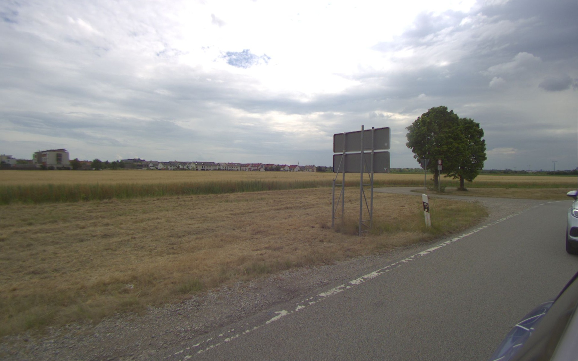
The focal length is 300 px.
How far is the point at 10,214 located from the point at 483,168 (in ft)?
126

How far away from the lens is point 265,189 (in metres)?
25.0

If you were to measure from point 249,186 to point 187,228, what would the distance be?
53.6 ft

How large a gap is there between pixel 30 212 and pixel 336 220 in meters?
11.1

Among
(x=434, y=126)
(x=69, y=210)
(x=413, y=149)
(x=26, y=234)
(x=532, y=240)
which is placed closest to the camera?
(x=532, y=240)

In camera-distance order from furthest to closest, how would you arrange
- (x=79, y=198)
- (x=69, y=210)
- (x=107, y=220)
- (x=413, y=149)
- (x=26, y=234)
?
1. (x=413, y=149)
2. (x=79, y=198)
3. (x=69, y=210)
4. (x=107, y=220)
5. (x=26, y=234)

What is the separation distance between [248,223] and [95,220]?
484 cm

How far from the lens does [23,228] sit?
8263mm

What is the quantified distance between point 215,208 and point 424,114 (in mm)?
26760

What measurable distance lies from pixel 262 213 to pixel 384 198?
10182 mm

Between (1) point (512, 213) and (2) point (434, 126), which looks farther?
(2) point (434, 126)

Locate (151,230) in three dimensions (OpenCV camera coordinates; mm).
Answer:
(-3752, 1463, 8420)

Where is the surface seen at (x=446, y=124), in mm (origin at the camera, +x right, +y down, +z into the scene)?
(17321, -5458, 31983)

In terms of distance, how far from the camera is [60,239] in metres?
7.12

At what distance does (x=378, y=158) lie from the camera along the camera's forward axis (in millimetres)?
8569

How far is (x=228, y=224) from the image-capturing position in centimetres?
958

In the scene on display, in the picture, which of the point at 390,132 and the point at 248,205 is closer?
the point at 390,132

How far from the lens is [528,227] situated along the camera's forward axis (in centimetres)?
872

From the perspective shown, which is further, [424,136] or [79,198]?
[424,136]

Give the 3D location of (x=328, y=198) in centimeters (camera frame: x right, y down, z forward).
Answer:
(270, 126, 1871)

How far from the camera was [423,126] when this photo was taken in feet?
94.9

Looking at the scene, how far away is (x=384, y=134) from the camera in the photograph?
8.39 metres

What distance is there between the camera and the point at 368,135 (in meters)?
8.80
